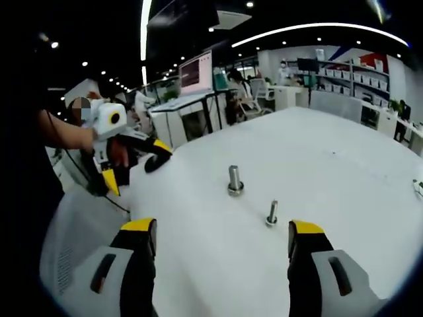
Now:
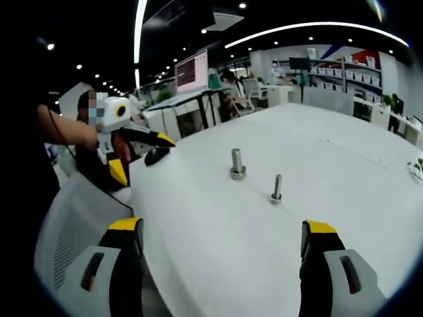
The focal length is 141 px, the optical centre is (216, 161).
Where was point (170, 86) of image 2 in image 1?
[177, 84]
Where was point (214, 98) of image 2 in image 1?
[220, 98]
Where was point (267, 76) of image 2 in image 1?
[275, 76]
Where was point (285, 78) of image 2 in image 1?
[293, 79]
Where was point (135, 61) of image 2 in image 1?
[142, 58]
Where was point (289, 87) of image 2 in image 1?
[296, 88]
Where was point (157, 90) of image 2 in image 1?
[164, 88]
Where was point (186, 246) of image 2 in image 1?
[178, 262]
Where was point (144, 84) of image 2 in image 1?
[151, 81]
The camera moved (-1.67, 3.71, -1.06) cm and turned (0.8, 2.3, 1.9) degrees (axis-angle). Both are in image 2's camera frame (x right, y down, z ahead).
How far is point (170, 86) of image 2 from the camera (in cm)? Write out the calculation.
Match in image 1: (177, 84)
Lens distortion: too large to triangulate
Depth ≈ 425.2 cm
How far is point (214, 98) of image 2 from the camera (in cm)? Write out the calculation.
Match in image 1: (220, 98)
Lens distortion: too large to triangulate
Depth ≈ 213.7 cm
